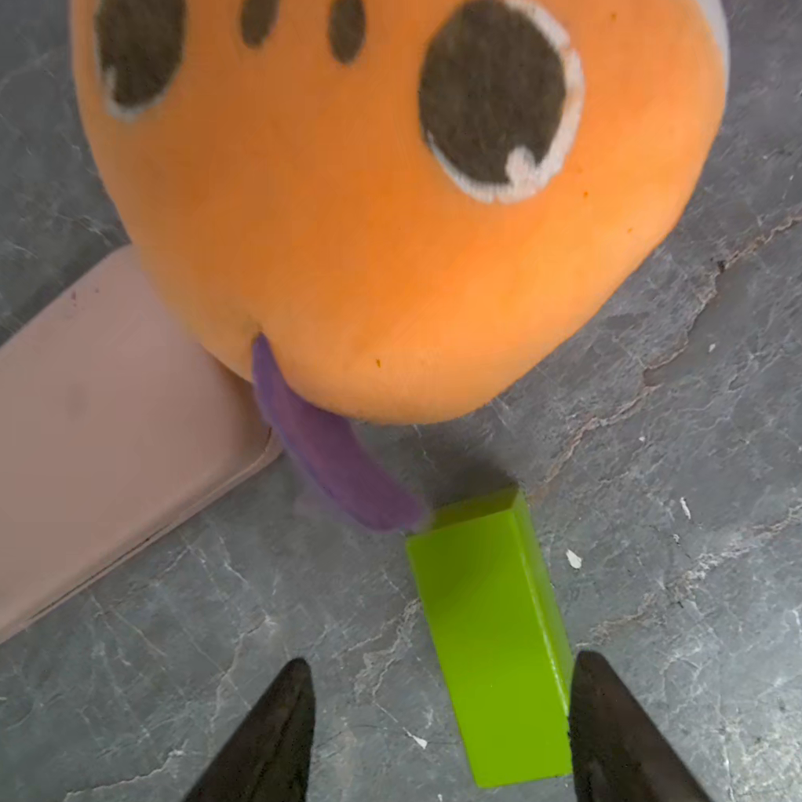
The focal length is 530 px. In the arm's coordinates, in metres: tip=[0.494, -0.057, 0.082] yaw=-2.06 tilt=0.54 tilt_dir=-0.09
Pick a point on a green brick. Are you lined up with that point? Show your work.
Green brick: pixel (483, 646)
Going straight down, the gripper lands at: (470, 623)
Gap right in the picture ~ 0.002 m
Gap up in the picture ~ -0.004 m
Picture right, in the arm's axes = (cos(yaw), sin(yaw)) = (cos(-2.06), sin(-2.06)) = (-0.470, -0.883)
Picture up, in the arm's axes = (-sin(yaw), cos(yaw)) = (0.883, -0.470)
Move = gap right * picture right + gap up * picture up = 0.002 * (-0.470, -0.883) + (-0.004) * (0.883, -0.470) = (-0.004, 0.000) m
Target = tip + move = (0.494, -0.057) + (-0.004, 0.000) = (0.490, -0.057) m
Length of the move = sqrt((-0.004)**2 + 0.000**2) = 0.004 m
Lined up (within 0.02 m)? 0.004 < 0.02, so yes
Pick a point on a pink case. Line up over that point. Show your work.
Pink case: pixel (41, 467)
Going straight down, the gripper lands at: (470, 623)
Gap right in the picture ~ -0.127 m
Gap up in the picture ~ 0.033 m
Picture right, in the arm's axes = (cos(yaw), sin(yaw)) = (cos(-2.06), sin(-2.06)) = (-0.470, -0.883)
Picture up, in the arm's axes = (-sin(yaw), cos(yaw)) = (0.883, -0.470)
Move = gap right * picture right + gap up * picture up = -0.127 * (-0.470, -0.883) + 0.033 * (0.883, -0.470) = (0.089, 0.097) m
Target = tip + move = (0.494, -0.057) + (0.089, 0.097) = (0.583, 0.040) m
Length of the move = sqrt(0.089**2 + 0.097**2) = 0.132 m
Lined up already (within 0.02 m)? 0.132 >= 0.02, so no
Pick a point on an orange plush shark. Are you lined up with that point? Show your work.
Orange plush shark: pixel (391, 187)
Going straight down, the gripper lands at: (470, 623)
Gap right in the picture ~ -0.002 m
Gap up in the picture ~ 0.077 m
Picture right, in the arm's axes = (cos(yaw), sin(yaw)) = (cos(-2.06), sin(-2.06)) = (-0.470, -0.883)
Picture up, in the arm's axes = (-sin(yaw), cos(yaw)) = (0.883, -0.470)
Move = gap right * picture right + gap up * picture up = -0.002 * (-0.470, -0.883) + 0.077 * (0.883, -0.470) = (0.069, -0.034) m
Target = tip + move = (0.494, -0.057) + (0.069, -0.034) = (0.563, -0.091) m
Length of the move = sqrt(0.069**2 + (-0.034)**2) = 0.077 m
Lined up (within 0.02 m)? 0.077 >= 0.02, so no
